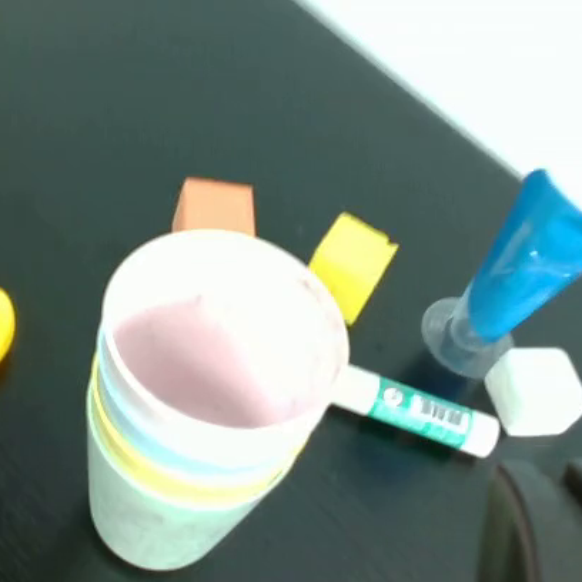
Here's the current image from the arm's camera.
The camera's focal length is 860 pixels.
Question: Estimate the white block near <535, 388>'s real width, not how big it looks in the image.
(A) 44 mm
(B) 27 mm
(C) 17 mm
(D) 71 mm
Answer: A

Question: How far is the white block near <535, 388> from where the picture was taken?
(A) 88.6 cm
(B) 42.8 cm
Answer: B

